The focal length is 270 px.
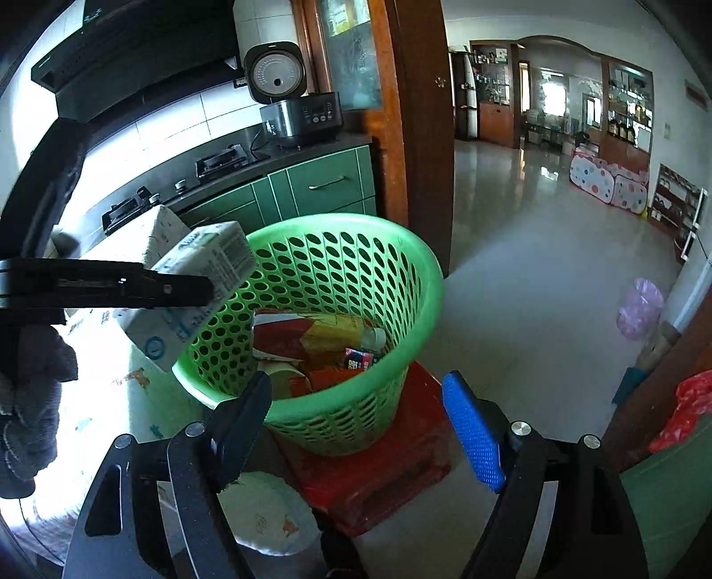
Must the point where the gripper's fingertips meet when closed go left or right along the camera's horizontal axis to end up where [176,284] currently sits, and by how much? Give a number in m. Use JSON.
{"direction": "left", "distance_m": 0.097}

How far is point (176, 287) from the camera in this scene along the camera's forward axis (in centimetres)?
12.5

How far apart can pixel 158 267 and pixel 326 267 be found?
0.244 metres

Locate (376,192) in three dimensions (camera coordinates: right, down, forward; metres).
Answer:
(0.089, -0.451, 1.054)

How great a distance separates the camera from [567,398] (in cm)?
77.8

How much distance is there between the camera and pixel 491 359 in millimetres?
982

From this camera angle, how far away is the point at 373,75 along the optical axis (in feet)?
2.581

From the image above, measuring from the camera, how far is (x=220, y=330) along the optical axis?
0.304 metres

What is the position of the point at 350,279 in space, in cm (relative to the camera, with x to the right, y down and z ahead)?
(-0.6, -3.3, 37.5)

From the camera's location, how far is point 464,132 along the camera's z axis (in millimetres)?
3927

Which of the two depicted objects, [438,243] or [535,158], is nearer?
[438,243]

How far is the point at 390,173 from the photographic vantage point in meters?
0.934

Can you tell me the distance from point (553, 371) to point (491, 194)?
71.84 inches

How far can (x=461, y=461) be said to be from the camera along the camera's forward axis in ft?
2.368

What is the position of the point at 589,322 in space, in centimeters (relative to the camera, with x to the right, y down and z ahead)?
(118.5, 9.8, 100.0)

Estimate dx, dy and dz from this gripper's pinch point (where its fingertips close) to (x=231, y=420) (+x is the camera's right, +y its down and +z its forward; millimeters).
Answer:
(-39, -1, -57)

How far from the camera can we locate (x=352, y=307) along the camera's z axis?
15.91 inches

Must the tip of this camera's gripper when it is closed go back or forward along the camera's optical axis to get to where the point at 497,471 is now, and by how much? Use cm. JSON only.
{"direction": "back", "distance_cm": 7.2}

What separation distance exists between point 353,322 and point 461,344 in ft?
2.765

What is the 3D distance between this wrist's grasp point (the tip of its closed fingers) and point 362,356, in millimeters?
190

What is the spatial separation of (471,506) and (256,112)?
1.772 metres

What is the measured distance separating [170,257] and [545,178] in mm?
3687

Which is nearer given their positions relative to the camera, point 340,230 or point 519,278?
point 340,230

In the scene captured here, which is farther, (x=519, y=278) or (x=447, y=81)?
(x=519, y=278)

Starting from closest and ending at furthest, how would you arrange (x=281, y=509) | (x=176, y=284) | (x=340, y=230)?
(x=176, y=284) < (x=281, y=509) < (x=340, y=230)

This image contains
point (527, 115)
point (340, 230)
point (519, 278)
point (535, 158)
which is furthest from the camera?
point (527, 115)

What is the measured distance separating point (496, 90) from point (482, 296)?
4603mm
